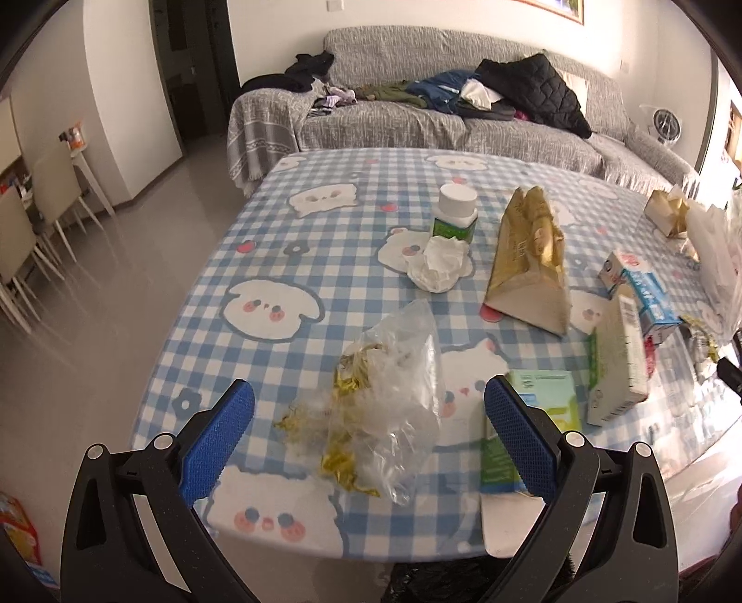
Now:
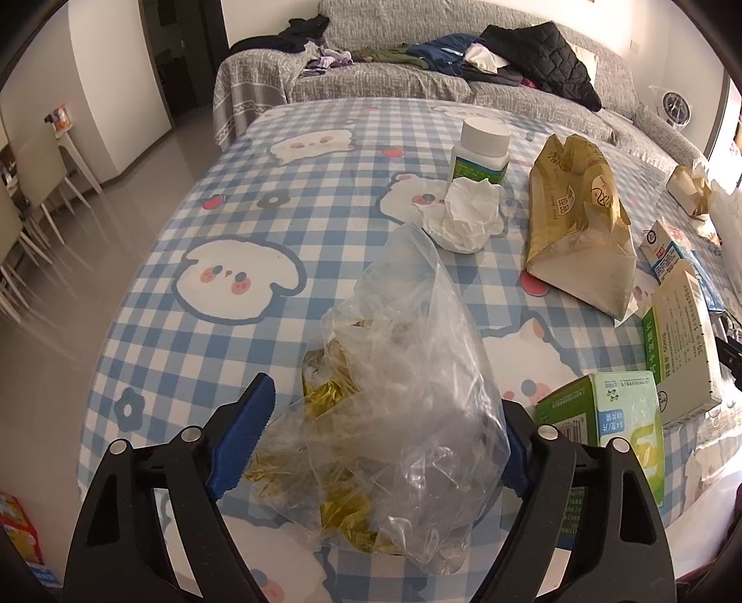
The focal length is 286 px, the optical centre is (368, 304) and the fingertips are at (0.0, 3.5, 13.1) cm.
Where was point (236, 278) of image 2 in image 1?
[273, 309]
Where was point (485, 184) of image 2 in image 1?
[453, 241]
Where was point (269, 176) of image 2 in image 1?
[291, 227]
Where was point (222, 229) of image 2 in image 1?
[257, 271]
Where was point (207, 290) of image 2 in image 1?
[249, 317]
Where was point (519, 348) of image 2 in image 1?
[475, 359]
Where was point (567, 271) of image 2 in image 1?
[516, 302]
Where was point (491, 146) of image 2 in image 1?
[461, 209]
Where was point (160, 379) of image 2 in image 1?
[215, 381]
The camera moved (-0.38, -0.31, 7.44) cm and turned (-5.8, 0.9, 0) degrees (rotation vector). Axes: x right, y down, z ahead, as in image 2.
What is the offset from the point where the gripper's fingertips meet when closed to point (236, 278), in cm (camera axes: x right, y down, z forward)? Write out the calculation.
In image 1: (273, 309)
Lens distortion: too large to triangulate
Depth by eye ≈ 17.7 cm
Right of the camera ≈ -8.9 cm
Down from the camera ≈ -1.8 cm
Offset = (right, down, depth) - fingertips = (-8.9, -1.8, 17.7) - (0.0, 3.5, 13.1) = (-8.9, -5.3, 4.6) cm
Would the fingertips close on that exact spot? no
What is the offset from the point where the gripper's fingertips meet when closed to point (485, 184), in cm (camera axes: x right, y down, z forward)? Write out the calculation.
In image 1: (453, 241)
Lens distortion: too large to triangulate
Depth by eye ≈ 16.0 cm
Right of the camera ≈ 7.4 cm
Down from the camera ≈ -7.7 cm
Offset = (right, down, depth) - fingertips = (7.4, -7.7, 16.0) - (0.0, 3.5, 13.1) = (7.4, -11.2, 2.9) cm
Would the fingertips close on that exact spot? no
